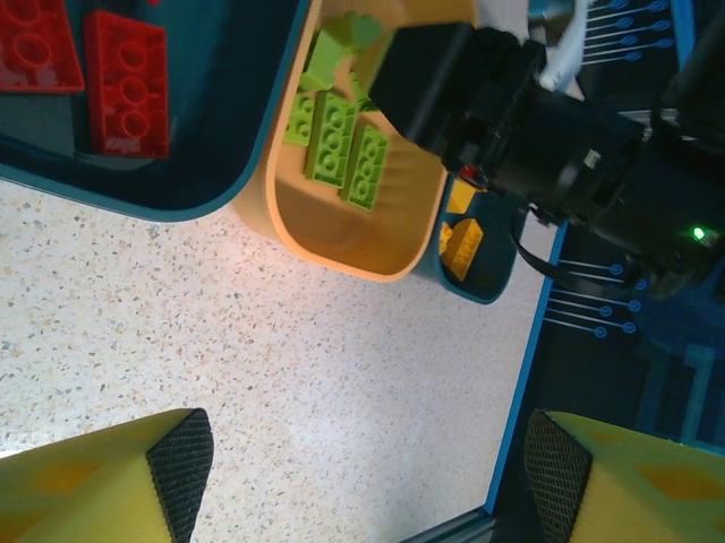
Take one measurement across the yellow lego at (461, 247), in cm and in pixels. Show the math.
True span ~ 6.4 cm
Opposite edges: (451, 272), (473, 220)
Apparent span = sqrt((473 - 451)**2 + (272 - 220)**2) = 56 px
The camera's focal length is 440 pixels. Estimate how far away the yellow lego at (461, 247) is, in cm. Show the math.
Distance from the camera = focal length * true span / apparent span = 440 * 6.4 / 56 = 50.3 cm
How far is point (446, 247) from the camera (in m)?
0.481
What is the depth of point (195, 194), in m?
0.221
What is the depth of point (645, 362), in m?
0.689
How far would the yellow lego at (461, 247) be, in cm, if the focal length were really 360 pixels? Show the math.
Distance from the camera = focal length * true span / apparent span = 360 * 6.4 / 56 = 41.1 cm
